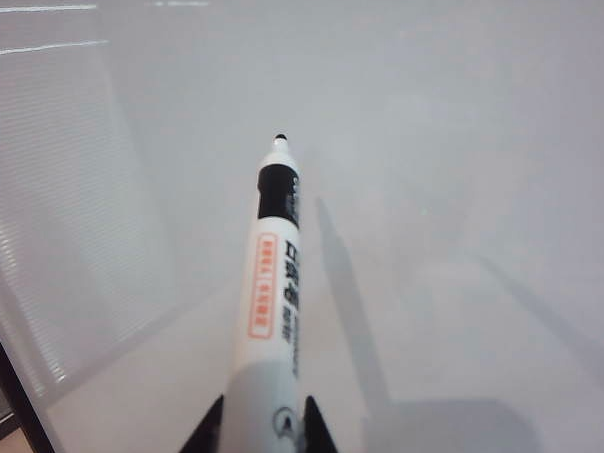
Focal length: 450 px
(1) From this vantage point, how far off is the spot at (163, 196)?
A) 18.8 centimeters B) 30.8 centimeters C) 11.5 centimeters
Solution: B
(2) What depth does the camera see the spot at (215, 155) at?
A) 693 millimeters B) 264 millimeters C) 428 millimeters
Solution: B
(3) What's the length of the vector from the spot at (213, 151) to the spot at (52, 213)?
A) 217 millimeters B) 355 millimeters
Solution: A
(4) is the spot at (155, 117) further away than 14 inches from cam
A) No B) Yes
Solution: A
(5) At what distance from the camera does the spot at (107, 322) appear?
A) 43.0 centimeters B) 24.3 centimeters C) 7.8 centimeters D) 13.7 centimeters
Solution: A
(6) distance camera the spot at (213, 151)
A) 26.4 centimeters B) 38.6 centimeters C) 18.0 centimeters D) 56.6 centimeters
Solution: A
